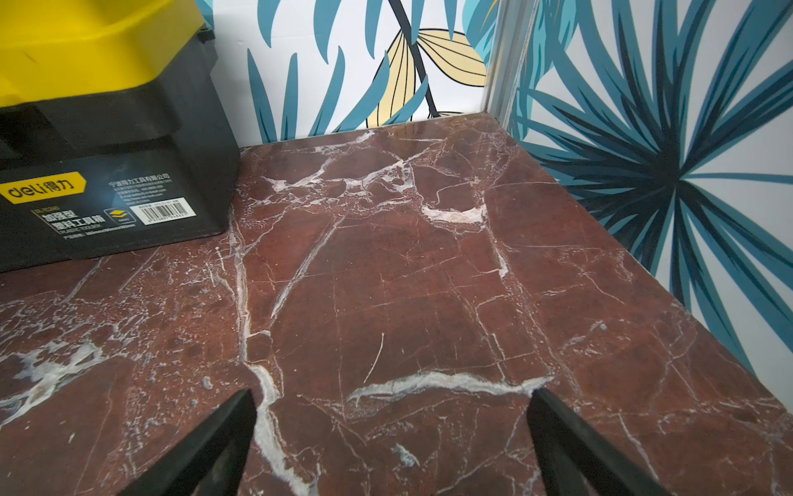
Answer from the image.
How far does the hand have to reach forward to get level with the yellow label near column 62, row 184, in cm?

It's 13.4 cm.

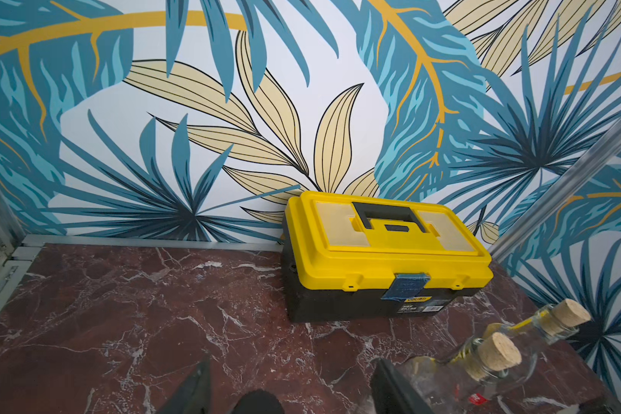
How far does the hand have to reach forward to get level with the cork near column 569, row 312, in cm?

It's 12.5 cm.

